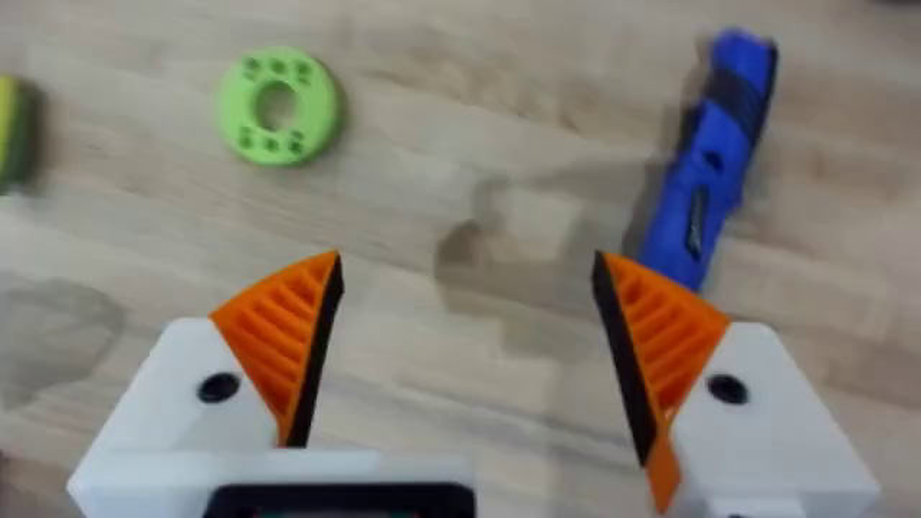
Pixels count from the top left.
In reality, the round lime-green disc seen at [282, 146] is 91 mm wide.
